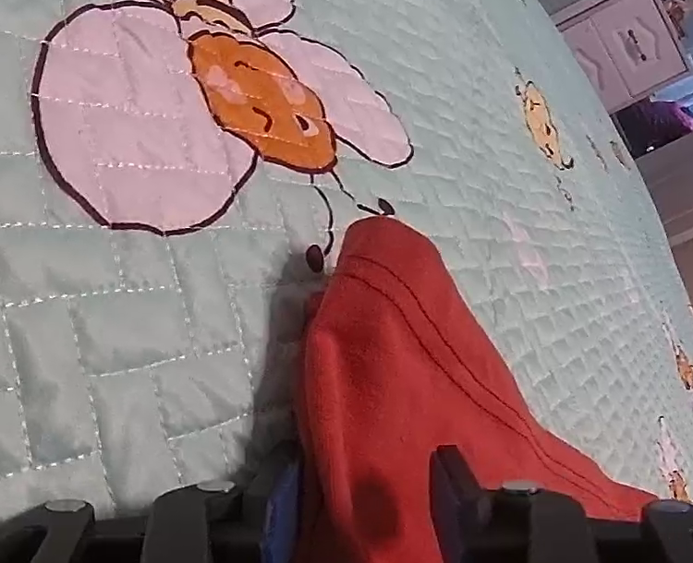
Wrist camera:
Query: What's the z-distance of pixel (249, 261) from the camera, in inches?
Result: Roughly 6.8in.
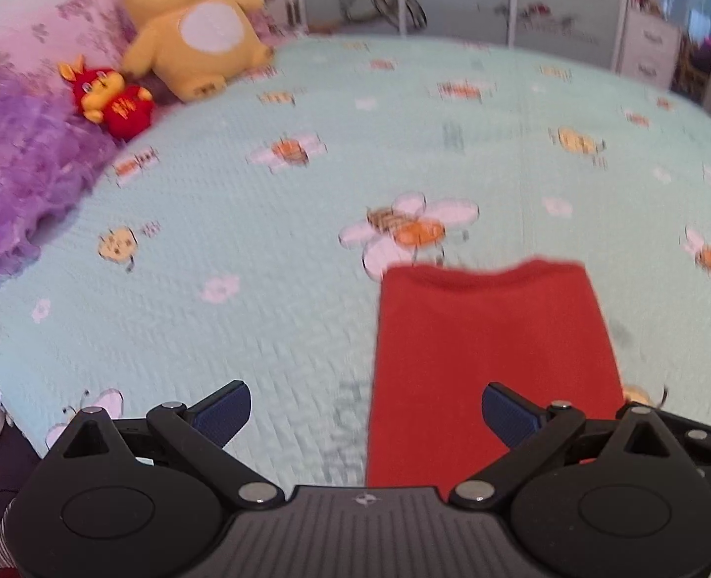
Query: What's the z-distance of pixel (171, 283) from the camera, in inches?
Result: Roughly 18.3in.
